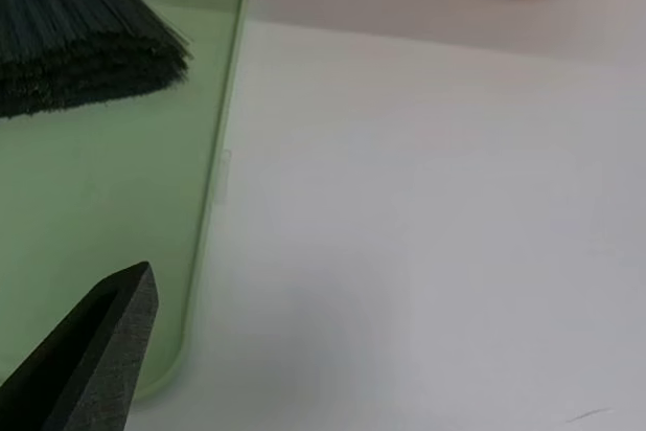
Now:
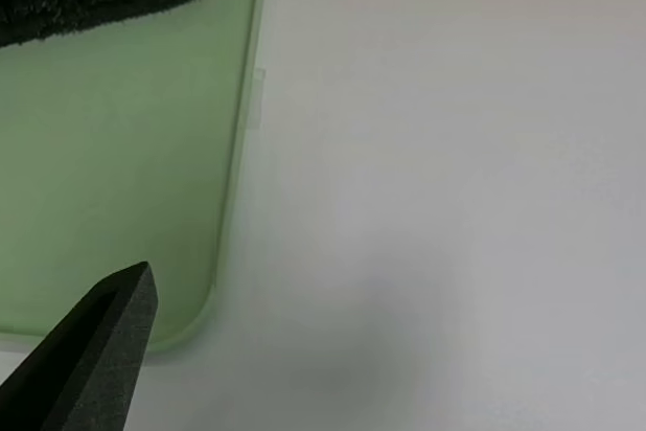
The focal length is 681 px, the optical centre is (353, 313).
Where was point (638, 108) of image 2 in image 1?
[550, 194]
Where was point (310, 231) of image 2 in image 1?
[270, 294]
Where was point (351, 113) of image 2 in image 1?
[307, 191]
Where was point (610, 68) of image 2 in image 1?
[528, 159]
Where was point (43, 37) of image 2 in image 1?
[32, 113]
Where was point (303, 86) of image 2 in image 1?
[265, 165]
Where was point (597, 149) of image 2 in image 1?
[516, 228]
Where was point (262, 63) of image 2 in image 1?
[230, 144]
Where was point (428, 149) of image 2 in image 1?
[373, 224]
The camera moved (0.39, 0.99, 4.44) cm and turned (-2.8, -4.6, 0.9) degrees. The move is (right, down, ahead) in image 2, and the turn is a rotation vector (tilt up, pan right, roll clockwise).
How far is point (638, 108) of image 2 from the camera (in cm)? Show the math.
Match in image 1: (550, 194)
Lens distortion: small
With the camera's turn undone = (550, 194) rotated by (2.8, 4.6, -0.9) degrees = (611, 152)
Disparity in y = 152 - 108 = 44 px
Pixels from centre = 152 - 313 = -161 px
Depth = (focal length * move down - pixels from centre * move ahead) / disparity = (681 * 0.99 - (-161) * 4.44) / 44 = (674.19 - (-714.84)) / 44 = 1389.03 / 44 = 31.6 cm
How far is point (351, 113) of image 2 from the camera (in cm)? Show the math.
Match in image 1: (307, 191)
Lens distortion: small
With the camera's turn undone = (307, 191) rotated by (2.8, 4.6, -0.9) degrees = (359, 157)
Disparity in y = 157 - 113 = 44 px
Pixels from centre = 157 - 313 = -156 px
Depth = (focal length * move down - pixels from centre * move ahead) / disparity = (681 * 0.99 - (-156) * 4.44) / 44 = (674.19 - (-692.64)) / 44 = 1366.83 / 44 = 31.1 cm
